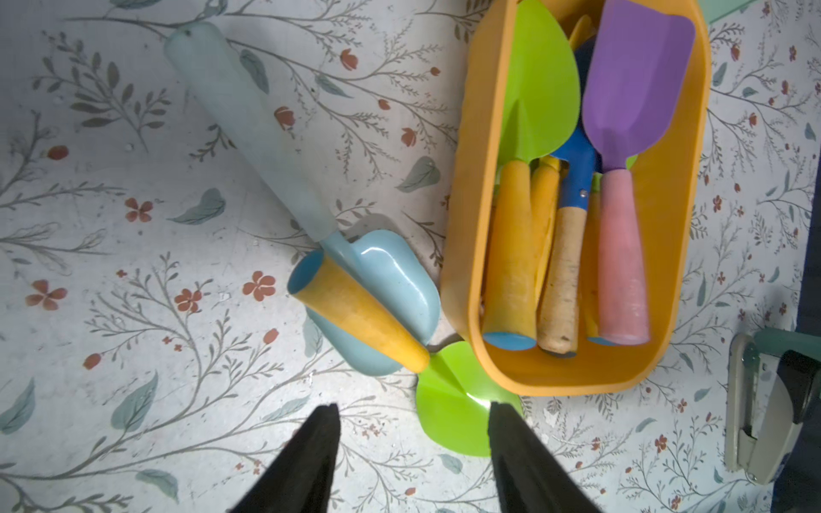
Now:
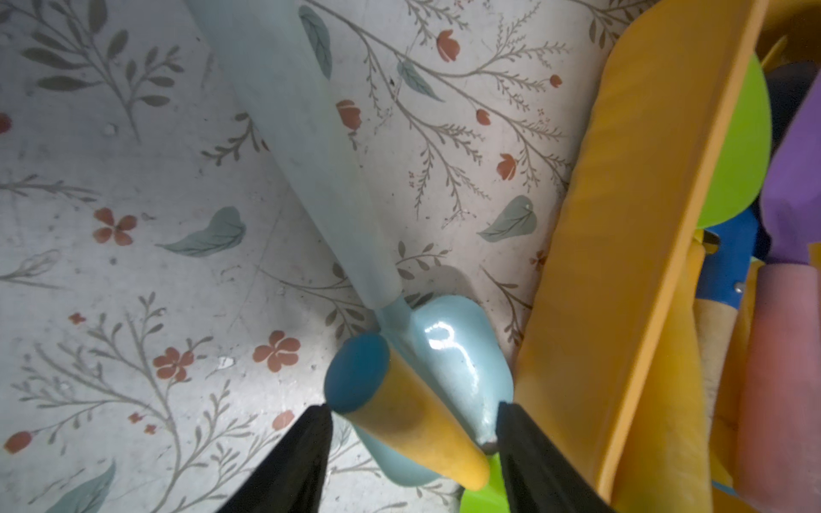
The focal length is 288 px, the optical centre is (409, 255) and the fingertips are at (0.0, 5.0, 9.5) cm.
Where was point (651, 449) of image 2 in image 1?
[495, 285]
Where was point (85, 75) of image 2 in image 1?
[110, 115]
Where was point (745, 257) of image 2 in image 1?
[588, 173]
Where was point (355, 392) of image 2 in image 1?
[303, 280]
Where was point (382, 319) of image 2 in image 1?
[325, 247]
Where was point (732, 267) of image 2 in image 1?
[578, 181]
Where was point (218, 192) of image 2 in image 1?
[203, 179]
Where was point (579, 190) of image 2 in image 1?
[459, 144]
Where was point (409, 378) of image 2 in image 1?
[341, 273]
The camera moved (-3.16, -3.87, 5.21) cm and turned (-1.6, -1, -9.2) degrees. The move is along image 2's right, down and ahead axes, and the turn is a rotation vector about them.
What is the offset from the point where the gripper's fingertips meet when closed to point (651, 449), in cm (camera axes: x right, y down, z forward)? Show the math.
Same point in image 1: (495, 285)
Lens distortion: small
With the camera's turn undone = (495, 285) rotated by (1.6, 1, 9.2) degrees = (495, 291)
Shift in y = 291 − 449 = -158 px
Pixels from centre = 291 − 255 = 36 px
Depth = (focal length × move down − pixels from centre × move ahead) ÷ shift = (288 × (-3.87) − 36 × 5.21) ÷ (-158) = (-1114.56 − 187.56) ÷ (-158) = -1302.12 ÷ (-158) = 8.2 cm
Right of the camera ≈ 7.0 cm
Down from the camera ≈ 5.2 cm
Offset = (right, down, depth) − fingertips = (7.0, 5.2, 8.2) − (0.0, 5.0, 9.5) = (7.0, 0.2, -1.3) cm
Between the fingers? no
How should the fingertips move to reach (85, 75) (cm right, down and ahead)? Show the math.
Same point in image 1: (110, 115)
Lens distortion: small
With the camera's turn undone = (110, 115) rotated by (1.6, 1, 9.2) degrees = (142, 62)
Shift in x = 142 − 85 = 57 px
Pixels from centre = 142 − 409 = -267 px
Depth = (focal length × move right − pixels from centre × move ahead) ÷ shift = (288 × (-3.16) − (-267) × 5.21) ÷ 57 = (-910.08 − (-1391.07)) ÷ 57 = 480.99 ÷ 57 = 8.4 cm
Right of the camera ≈ -9.5 cm
Down from the camera ≈ -5.0 cm
Offset = (right, down, depth) − fingertips = (-9.5, -5.0, 8.4) − (0.0, 5.0, 9.5) = (-9.5, -10.0, -1.1) cm
Between the fingers? no
